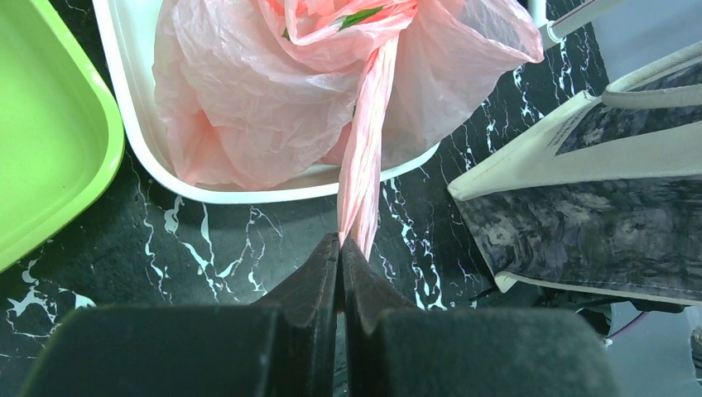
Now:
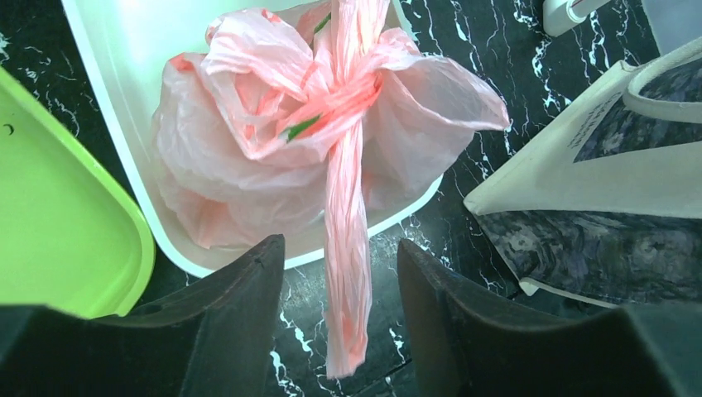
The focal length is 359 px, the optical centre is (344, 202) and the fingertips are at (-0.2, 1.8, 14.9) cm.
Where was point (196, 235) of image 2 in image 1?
[181, 164]
